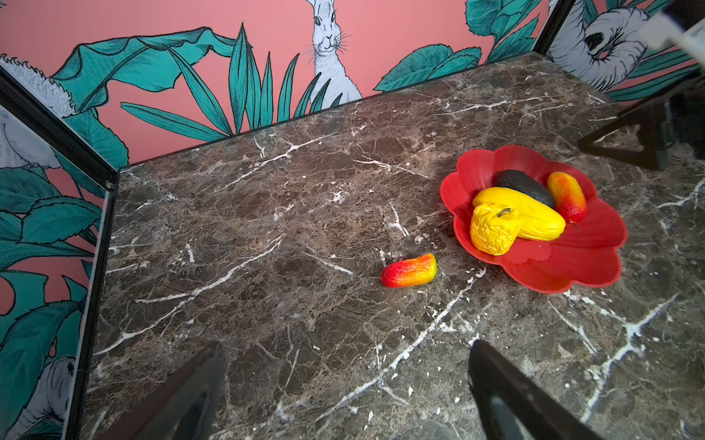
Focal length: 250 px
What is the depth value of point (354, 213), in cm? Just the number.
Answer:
44.0
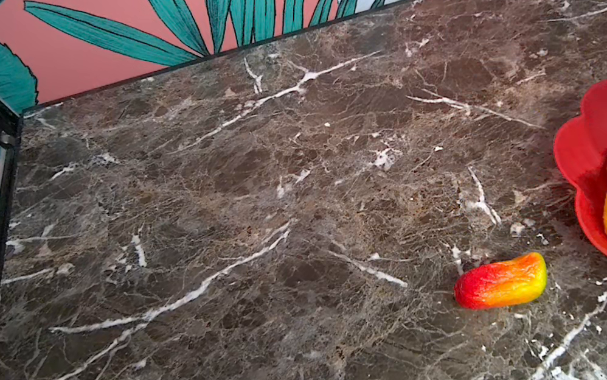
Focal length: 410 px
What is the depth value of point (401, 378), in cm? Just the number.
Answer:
33.1
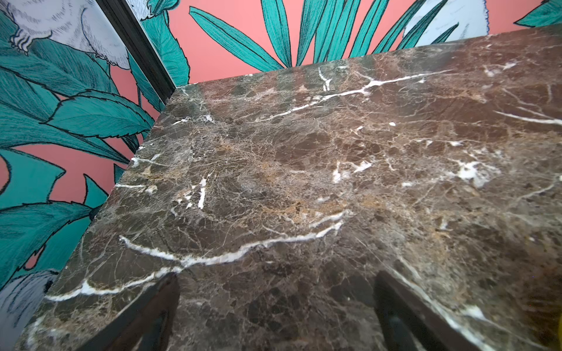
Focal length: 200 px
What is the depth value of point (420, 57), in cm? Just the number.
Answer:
31.0
